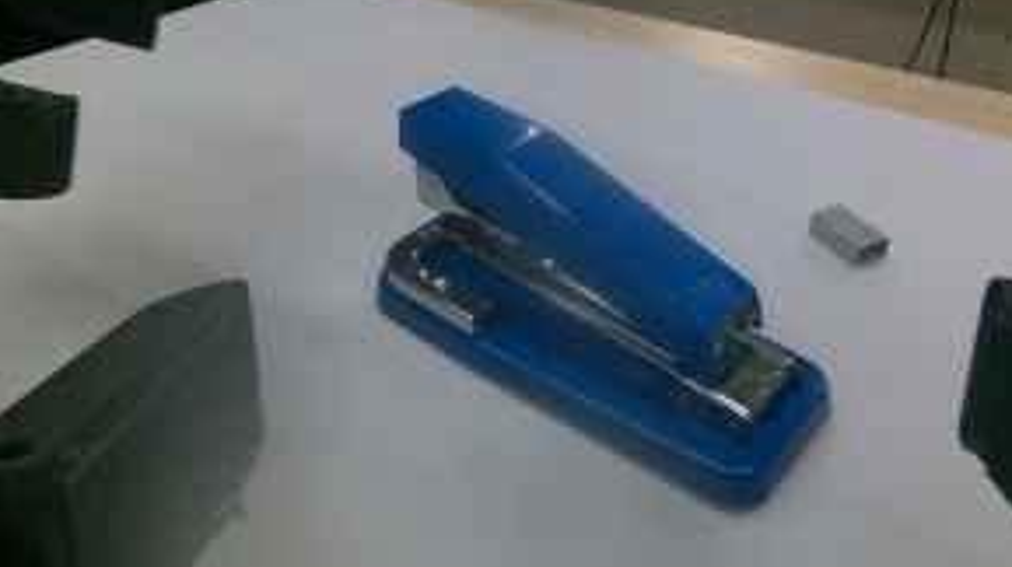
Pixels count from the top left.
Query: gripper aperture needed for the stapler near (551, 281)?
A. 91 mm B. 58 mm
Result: B.
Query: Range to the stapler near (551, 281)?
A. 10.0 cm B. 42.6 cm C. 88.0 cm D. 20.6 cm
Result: D.
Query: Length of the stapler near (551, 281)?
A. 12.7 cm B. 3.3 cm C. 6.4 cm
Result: A.
